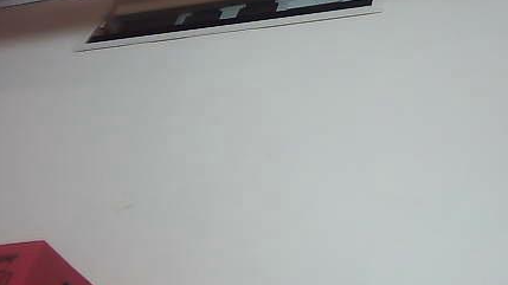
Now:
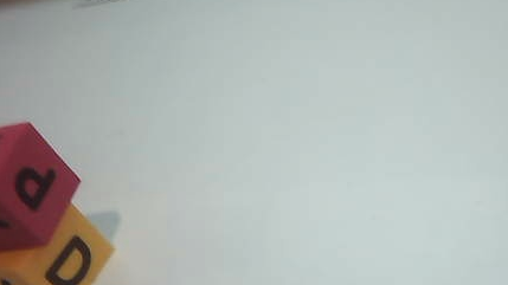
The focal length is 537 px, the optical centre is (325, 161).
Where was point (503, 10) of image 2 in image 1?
out of view
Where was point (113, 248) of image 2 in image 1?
out of view
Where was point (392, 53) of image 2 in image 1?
[398, 135]
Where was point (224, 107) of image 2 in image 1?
[231, 184]
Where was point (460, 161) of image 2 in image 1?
[466, 269]
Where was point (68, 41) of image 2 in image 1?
[69, 92]
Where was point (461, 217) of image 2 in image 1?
out of view
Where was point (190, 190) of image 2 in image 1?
[199, 281]
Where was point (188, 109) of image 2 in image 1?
[195, 184]
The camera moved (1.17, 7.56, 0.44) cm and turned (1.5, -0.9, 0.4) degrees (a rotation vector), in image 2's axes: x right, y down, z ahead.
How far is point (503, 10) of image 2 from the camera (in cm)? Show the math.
Match in image 1: out of view, so can't triangulate
Estimated depth ≈ 42.6 cm
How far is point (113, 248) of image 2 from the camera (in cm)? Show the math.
Match in image 1: out of view, so can't triangulate
Estimated depth ≈ 35.5 cm
